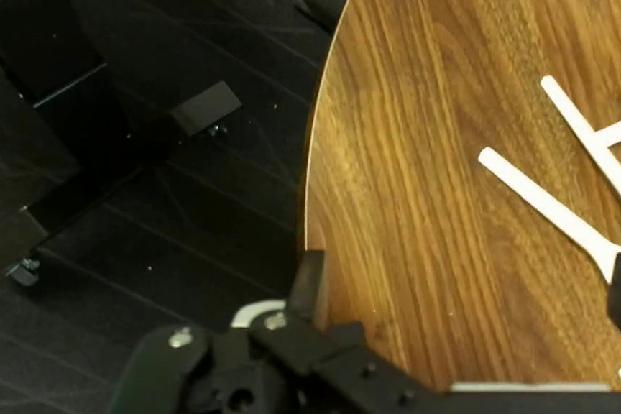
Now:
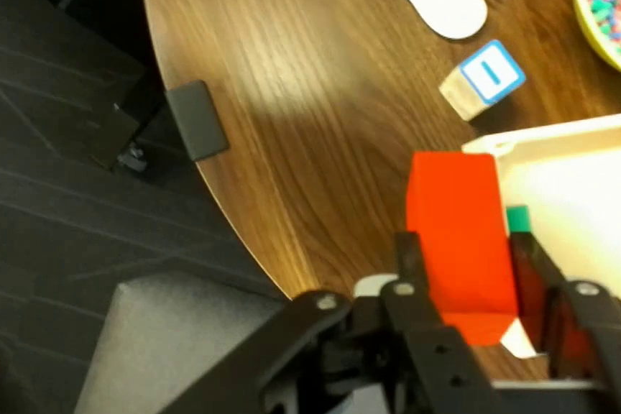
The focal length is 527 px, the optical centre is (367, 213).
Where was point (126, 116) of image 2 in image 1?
[32, 220]
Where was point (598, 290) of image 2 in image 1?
on the gripper
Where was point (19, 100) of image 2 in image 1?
out of view
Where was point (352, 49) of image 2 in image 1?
[533, 311]
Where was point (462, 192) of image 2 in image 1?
out of view
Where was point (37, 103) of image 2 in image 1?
out of view
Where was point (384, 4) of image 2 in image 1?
[569, 265]
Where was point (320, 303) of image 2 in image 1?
on the gripper
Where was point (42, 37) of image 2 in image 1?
out of view
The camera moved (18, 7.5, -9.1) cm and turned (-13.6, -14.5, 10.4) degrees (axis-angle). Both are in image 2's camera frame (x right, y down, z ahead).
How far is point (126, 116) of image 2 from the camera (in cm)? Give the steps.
Same point in image 1: (32, 220)
Lens distortion: small
Corrected for the turn = (32, 220) rotated by (13.6, 14.5, -10.4) degrees = (189, 143)
Shift in x = 189 - 126 = 63 px
Pixels from centre = 189 - 367 = -178 px
Depth = (focal length · move right - pixels from centre · move ahead) / shift = (527 · 18 - (-178) · (-9.1)) / 63 = (9486 - 1619.8) / 63 = 7866.2 / 63 = 124.9 cm
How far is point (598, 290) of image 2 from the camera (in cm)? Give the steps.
Same point in image 1: it moves with the camera, so can't triangulate
Estimated depth ≈ 12.8 cm
